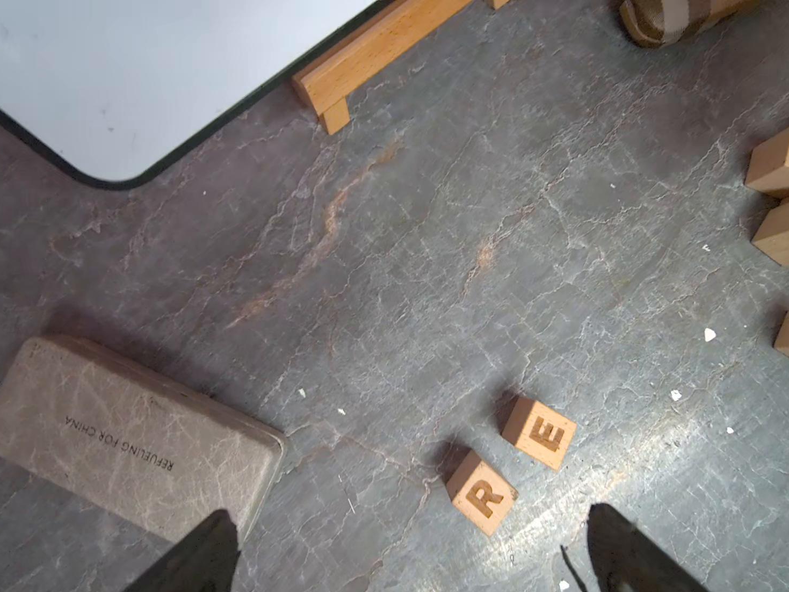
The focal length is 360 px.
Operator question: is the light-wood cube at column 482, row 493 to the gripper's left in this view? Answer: No
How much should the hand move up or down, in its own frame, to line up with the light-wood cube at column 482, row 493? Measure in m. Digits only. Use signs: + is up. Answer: -0.097
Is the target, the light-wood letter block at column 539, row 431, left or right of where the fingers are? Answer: right
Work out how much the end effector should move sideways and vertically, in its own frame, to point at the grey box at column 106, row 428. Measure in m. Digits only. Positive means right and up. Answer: [-0.177, -0.059]
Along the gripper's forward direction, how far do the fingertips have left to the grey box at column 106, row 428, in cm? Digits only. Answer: 9.8
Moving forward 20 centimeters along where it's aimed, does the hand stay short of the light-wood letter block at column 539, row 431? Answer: No
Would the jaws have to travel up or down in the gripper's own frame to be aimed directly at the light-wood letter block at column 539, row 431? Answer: down
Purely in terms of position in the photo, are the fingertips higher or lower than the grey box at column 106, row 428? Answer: Lower
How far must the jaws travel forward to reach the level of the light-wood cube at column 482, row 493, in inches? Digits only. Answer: 3.5
